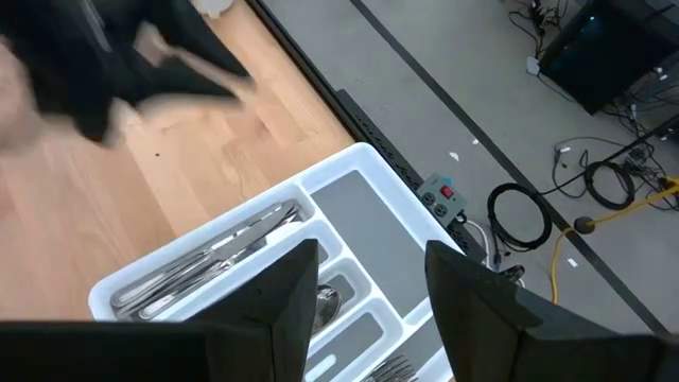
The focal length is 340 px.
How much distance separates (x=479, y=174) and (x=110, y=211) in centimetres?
161.6

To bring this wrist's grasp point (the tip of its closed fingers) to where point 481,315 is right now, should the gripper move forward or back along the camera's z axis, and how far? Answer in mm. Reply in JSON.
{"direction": "back", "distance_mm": 37}

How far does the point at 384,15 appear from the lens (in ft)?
7.13

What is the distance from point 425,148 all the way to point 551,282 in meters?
0.83

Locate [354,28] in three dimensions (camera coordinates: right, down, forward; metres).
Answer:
(0.084, -0.995, 2.058)

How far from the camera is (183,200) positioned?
18.23 inches

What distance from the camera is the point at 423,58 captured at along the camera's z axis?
2.05 m

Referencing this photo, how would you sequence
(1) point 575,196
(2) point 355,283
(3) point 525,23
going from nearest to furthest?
(2) point 355,283
(1) point 575,196
(3) point 525,23

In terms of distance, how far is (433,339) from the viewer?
0.41 meters

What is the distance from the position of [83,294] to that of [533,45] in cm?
276.4

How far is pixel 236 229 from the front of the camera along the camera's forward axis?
44.2cm

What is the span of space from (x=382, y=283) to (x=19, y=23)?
1.369 feet

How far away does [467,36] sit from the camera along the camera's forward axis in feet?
7.36

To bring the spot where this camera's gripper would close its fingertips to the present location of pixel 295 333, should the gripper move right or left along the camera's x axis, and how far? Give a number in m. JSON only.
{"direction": "left", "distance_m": 0.020}

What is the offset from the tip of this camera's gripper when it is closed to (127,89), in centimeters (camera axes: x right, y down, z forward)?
(-16.4, -9.3, 13.6)

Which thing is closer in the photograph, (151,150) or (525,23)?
(151,150)

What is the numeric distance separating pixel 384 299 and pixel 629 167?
2212 mm

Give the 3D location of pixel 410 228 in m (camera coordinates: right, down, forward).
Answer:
(0.100, 0.051, 0.498)

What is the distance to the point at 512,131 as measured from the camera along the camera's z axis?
75.01 inches

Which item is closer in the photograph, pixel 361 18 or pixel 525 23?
pixel 361 18

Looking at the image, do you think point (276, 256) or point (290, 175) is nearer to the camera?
point (276, 256)

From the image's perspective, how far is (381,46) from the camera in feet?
6.66

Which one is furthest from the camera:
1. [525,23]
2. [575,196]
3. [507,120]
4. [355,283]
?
[525,23]

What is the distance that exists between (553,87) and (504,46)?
1.366 feet

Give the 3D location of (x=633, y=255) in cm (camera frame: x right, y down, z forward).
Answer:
(143.7, 30.3, 166.7)

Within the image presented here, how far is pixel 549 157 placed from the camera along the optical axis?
1861 mm

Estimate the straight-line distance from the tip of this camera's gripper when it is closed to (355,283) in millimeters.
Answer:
327
